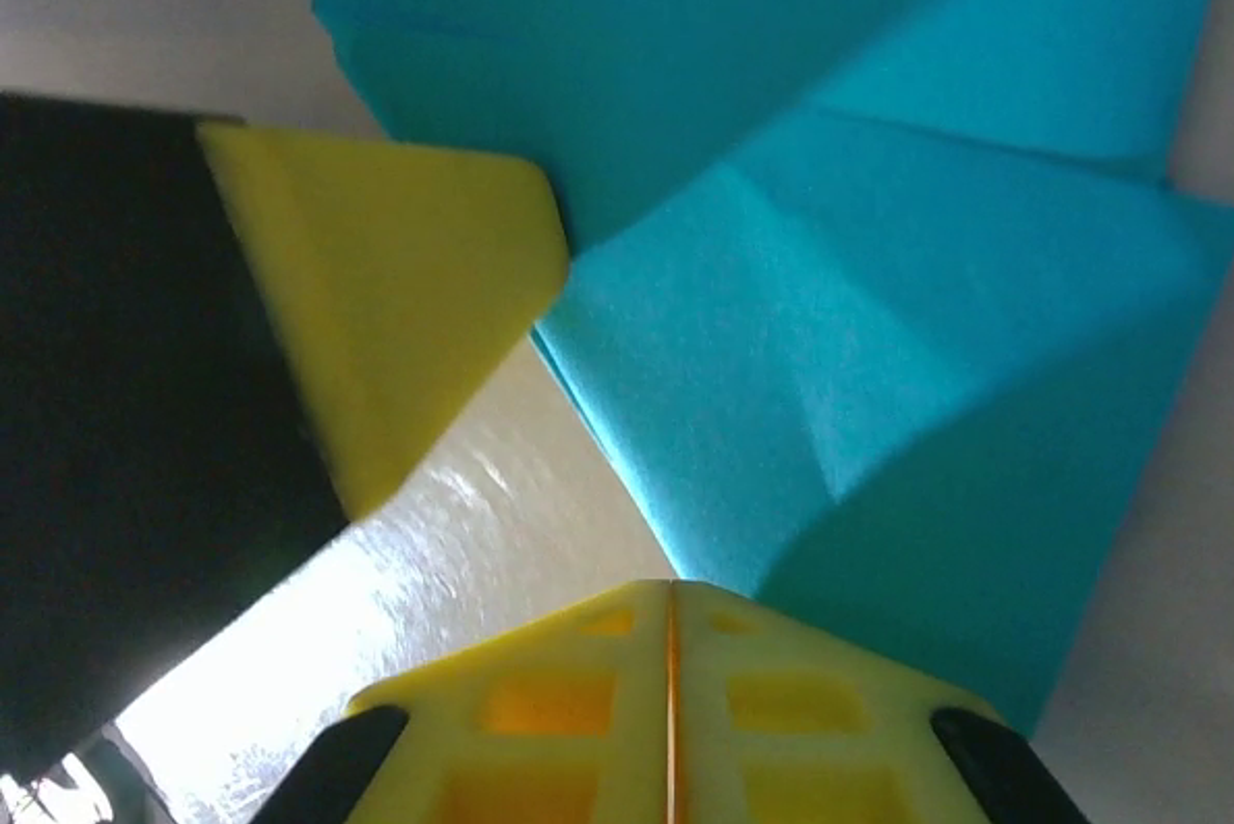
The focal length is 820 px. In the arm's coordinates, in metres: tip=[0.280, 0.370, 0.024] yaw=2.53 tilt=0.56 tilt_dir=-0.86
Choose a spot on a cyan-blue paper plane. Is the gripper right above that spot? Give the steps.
Cyan-blue paper plane: at (840, 88)
Where the gripper would land: (706, 581)
Offset right in the picture ≈ 0.014 m
Offset up in the picture ≈ 0.059 m
Picture right, in the arm's axes = (cos(yaw), sin(yaw)) = (cos(2.53), sin(2.53)) = (-0.819, 0.574)
Picture up, in the arm's axes = (-sin(yaw), cos(yaw)) = (-0.574, -0.819)
Move = offset right × picture right + offset up × picture up = 0.014 × (-0.819, 0.574) + 0.059 × (-0.574, -0.819) = (-0.045, -0.040) m
Goal = tip + move = (0.280, 0.370) + (-0.045, -0.040) = (0.235, 0.330) m
Length of the move = √((-0.045)² + (-0.040)²) = 0.060 m
Lined up (within 0.02 m)? 0.060 ≥ 0.02, so no
